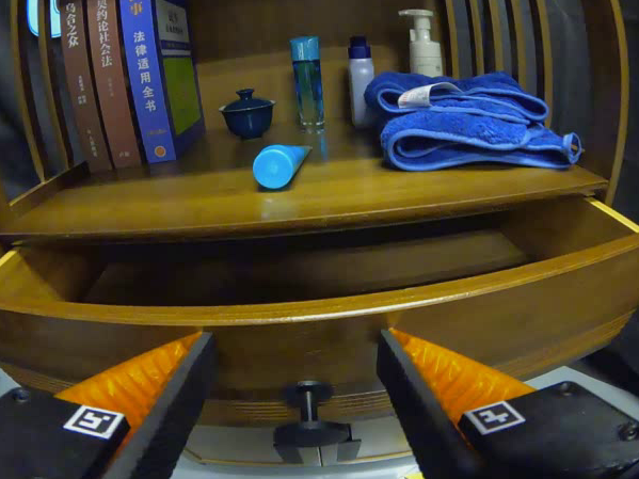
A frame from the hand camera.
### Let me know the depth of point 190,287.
Approximately 0.303m.

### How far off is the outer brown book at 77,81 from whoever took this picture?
Approximately 0.292m.

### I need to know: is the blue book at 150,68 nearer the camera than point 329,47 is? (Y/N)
Y.

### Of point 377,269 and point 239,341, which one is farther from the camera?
Point 377,269.

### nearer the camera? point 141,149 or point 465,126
Point 465,126.

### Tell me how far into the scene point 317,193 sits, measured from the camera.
Approximately 0.250m.

